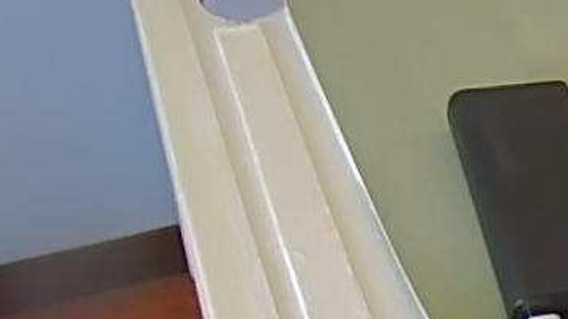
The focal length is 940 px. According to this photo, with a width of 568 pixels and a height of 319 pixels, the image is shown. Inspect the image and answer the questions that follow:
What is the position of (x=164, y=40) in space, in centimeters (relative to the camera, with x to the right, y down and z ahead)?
(-7.1, -7.1, 57.1)

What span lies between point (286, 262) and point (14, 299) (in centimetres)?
101.8

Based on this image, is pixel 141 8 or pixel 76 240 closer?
pixel 141 8

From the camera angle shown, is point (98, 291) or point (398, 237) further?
point (98, 291)

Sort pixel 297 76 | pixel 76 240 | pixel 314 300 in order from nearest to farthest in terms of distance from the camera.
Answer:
pixel 314 300
pixel 297 76
pixel 76 240

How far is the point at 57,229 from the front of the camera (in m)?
1.307

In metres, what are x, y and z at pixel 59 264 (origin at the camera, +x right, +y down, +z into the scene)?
(-0.322, 0.152, 1.376)

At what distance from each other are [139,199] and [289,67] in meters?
0.796

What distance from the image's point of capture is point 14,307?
1371 mm

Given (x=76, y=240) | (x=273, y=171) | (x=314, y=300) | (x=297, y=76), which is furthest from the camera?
(x=76, y=240)

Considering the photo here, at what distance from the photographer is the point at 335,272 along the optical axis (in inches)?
17.41

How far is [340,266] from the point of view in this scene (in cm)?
44.4

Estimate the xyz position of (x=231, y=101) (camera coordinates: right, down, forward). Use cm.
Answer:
(-2.9, -3.2, 52.9)

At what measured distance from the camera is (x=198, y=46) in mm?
569

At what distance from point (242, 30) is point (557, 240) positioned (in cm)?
25.3

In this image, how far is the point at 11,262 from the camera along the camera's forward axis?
1.353 meters

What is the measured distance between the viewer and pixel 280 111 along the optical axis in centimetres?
52.8

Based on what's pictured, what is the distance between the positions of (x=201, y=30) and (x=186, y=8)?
0.025 metres

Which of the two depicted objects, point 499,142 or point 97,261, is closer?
point 499,142

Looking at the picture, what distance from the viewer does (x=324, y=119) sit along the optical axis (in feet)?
1.716

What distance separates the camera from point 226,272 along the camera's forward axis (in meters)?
0.444

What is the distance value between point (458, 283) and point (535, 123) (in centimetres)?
9.5

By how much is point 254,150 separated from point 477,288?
5.65 inches
